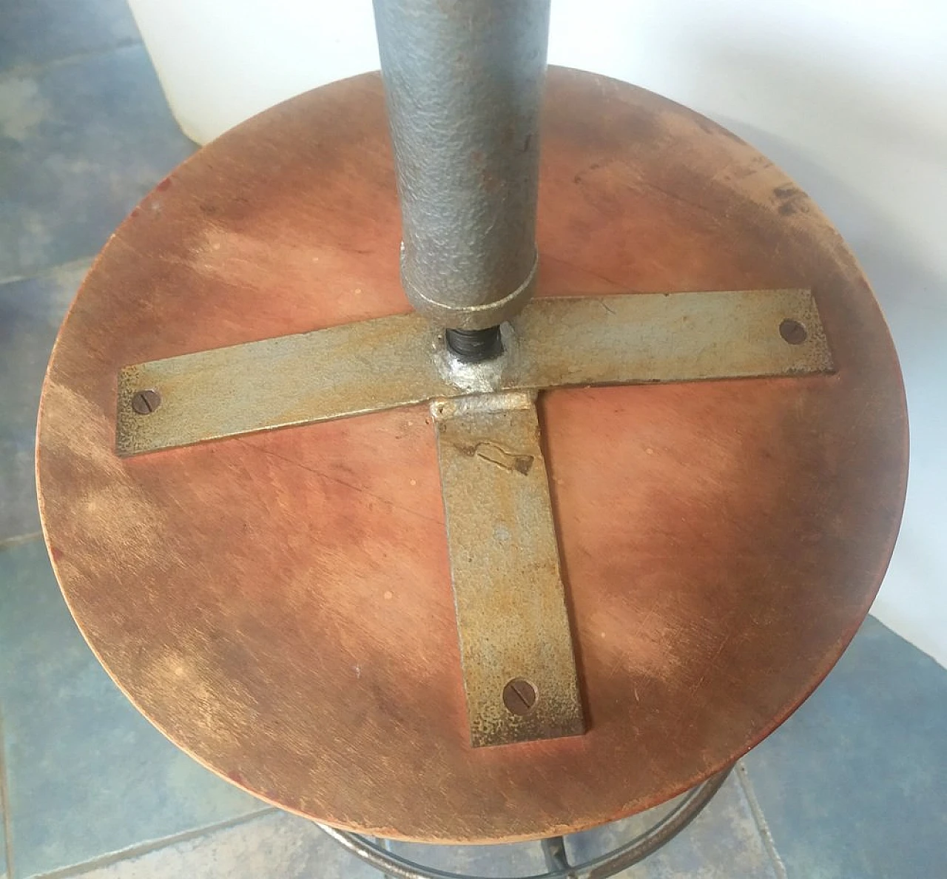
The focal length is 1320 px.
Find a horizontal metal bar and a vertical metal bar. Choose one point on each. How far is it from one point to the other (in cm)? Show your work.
Horizontal metal bar: pixel (428, 364), depth ≈ 51.0 cm
Vertical metal bar: pixel (504, 571), depth ≈ 48.1 cm
Gap in the image plane ≈ 8.2 cm
Depth gap = 51.0 - 48.1 = 2.9 cm
Distance = sqrt(gap in the image plane^2 + depth gap^2) = sqrt(8.2^2 + 2.9^2) = 8.7 cm
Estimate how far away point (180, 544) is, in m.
0.493
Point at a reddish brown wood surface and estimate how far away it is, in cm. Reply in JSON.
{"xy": [356, 507], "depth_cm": 49.9}
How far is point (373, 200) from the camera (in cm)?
56.2
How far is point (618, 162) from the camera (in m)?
0.567
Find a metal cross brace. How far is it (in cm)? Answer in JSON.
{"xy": [485, 443], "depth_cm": 49.9}
